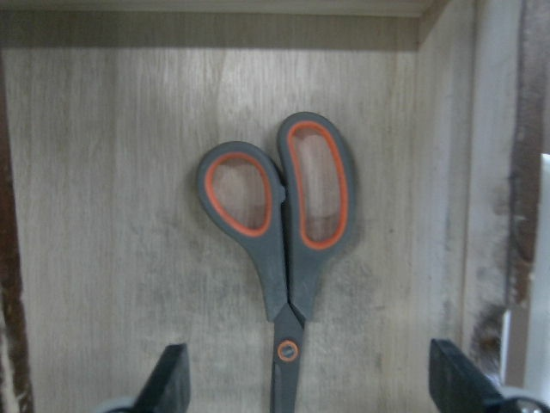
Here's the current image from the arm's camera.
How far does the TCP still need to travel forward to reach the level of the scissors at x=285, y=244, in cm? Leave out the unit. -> 5
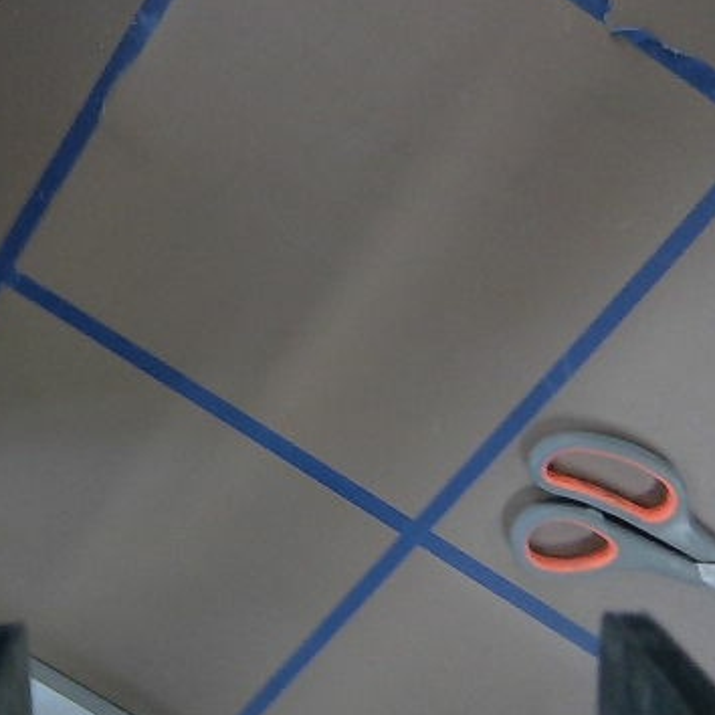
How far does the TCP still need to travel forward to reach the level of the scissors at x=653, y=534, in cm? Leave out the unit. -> 28
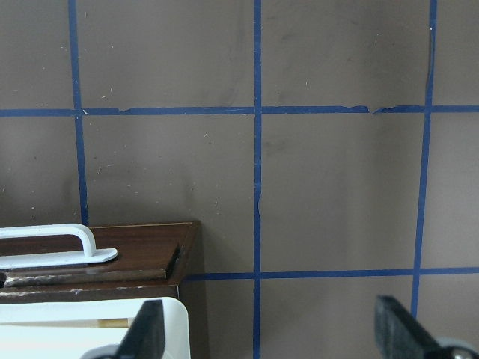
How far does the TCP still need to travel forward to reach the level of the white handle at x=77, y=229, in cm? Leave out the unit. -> 18
